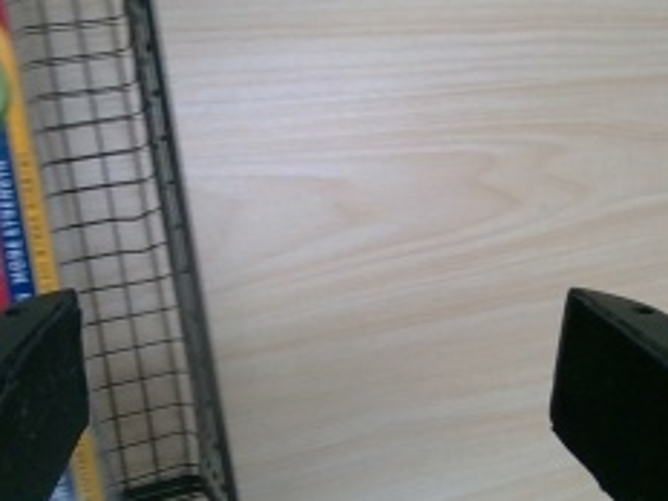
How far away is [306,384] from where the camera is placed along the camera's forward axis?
266 mm

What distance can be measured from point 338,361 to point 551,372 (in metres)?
0.109

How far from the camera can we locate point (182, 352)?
0.815ft

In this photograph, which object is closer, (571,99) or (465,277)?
(465,277)

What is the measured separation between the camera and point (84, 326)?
9.30 inches

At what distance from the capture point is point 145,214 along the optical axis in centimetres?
24.4

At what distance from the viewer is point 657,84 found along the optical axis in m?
0.339

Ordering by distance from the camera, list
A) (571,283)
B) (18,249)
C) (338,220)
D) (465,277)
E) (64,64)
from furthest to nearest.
(571,283) > (465,277) > (338,220) > (64,64) > (18,249)

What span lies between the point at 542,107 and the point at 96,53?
205 millimetres

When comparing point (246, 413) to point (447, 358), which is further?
point (447, 358)

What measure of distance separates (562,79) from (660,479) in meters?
0.272

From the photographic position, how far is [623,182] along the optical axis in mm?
329

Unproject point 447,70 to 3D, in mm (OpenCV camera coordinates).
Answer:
(50, -81, 296)

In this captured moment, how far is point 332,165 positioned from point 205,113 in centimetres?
5.8

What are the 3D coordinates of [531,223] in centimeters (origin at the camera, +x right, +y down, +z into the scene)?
(9.2, -1.2, 30.9)

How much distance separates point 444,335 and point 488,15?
0.489 feet

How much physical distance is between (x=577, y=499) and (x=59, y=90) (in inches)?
11.81

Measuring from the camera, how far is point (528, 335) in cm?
30.6

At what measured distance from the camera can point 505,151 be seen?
0.305m

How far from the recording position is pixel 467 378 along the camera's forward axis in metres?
0.293

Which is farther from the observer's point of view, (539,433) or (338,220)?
(539,433)

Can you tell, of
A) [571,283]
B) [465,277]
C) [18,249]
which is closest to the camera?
[18,249]

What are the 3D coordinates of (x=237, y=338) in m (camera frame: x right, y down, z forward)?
(-0.041, 0.037, 0.256)
